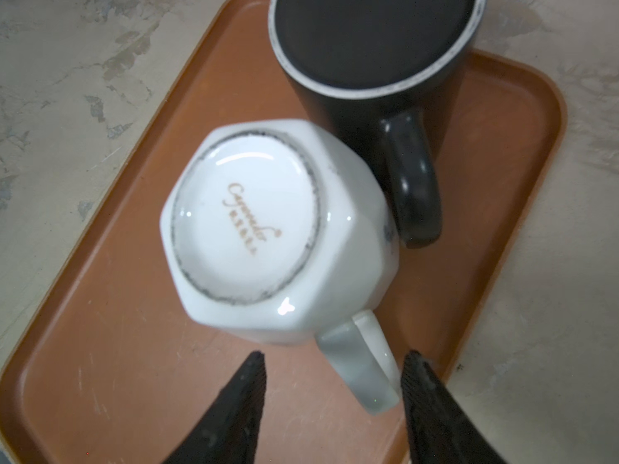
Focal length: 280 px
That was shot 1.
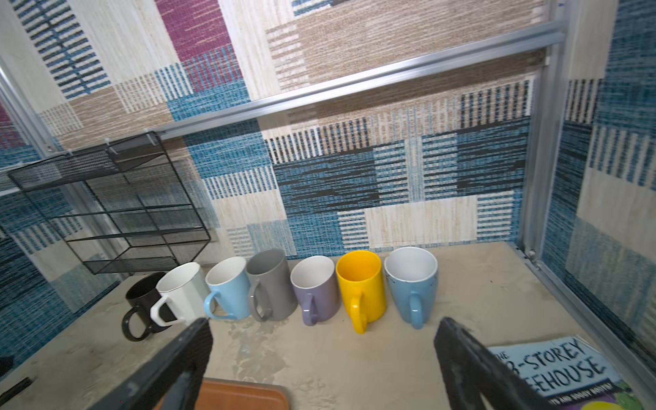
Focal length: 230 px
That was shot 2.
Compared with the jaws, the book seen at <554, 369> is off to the right.
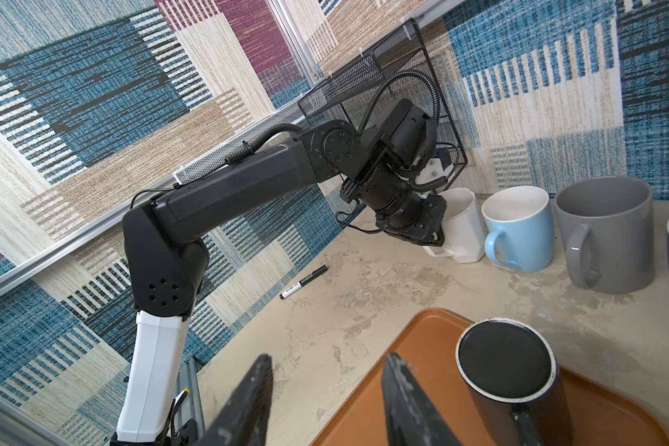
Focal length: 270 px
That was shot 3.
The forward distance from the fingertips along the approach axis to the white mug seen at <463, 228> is thirty-two centimetres.
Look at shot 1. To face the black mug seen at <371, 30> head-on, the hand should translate one centimetre to the right and ten centimetres up.
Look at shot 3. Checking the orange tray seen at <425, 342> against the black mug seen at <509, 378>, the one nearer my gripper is the black mug.
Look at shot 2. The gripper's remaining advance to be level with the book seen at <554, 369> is ten centimetres.
